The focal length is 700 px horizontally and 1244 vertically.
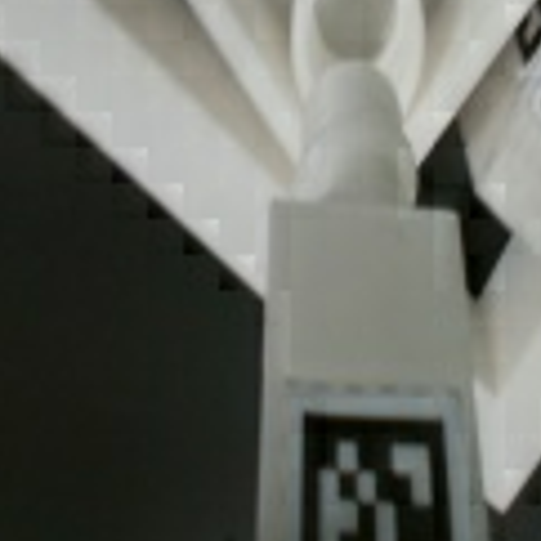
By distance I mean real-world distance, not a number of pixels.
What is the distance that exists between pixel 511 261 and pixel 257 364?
0.09 meters

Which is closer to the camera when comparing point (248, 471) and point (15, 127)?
point (15, 127)

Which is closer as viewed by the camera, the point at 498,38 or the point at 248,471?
the point at 498,38

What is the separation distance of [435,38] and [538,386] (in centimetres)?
6.6

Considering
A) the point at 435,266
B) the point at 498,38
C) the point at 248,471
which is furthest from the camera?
the point at 248,471

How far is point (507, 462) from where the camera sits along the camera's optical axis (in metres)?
0.21

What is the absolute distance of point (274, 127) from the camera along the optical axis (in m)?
0.18

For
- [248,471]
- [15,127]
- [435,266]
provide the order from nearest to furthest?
[435,266] < [15,127] < [248,471]

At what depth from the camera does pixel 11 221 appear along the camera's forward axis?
0.22 m

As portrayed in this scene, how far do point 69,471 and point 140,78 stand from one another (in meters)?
0.11

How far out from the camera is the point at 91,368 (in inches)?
9.48

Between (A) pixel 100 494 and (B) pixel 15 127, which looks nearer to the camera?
(B) pixel 15 127

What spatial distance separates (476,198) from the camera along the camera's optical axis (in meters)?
0.21

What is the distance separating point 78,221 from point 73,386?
37mm

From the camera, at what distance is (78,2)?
0.17m

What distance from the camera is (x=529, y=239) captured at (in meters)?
0.19

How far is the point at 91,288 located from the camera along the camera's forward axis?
23.0 cm

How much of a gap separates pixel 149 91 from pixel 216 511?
0.362 feet

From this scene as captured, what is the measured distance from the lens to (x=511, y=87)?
7.04 inches

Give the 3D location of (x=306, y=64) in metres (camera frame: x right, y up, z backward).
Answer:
(0.009, 0.029, -0.173)

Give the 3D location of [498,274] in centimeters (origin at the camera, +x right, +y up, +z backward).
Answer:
(7.3, -0.1, -22.1)

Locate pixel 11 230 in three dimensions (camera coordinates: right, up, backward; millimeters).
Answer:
(-79, 7, -225)

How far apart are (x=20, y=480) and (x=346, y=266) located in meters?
0.20
